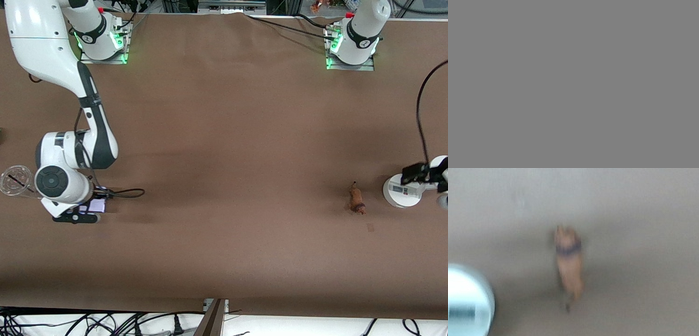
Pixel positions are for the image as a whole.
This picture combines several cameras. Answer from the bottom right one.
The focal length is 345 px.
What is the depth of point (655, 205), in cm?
48.6
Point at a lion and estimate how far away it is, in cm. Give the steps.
Location: (569, 266)
Opposite edges: (557, 268), (582, 266)
Apparent span = √((582 - 557)² + (268 - 266)²) = 25 px
True span ≈ 3.2 cm
Depth = focal length × true span / apparent span = 345 × 3.2 / 25 = 44.2 cm
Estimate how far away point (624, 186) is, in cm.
48.0
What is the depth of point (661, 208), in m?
0.487
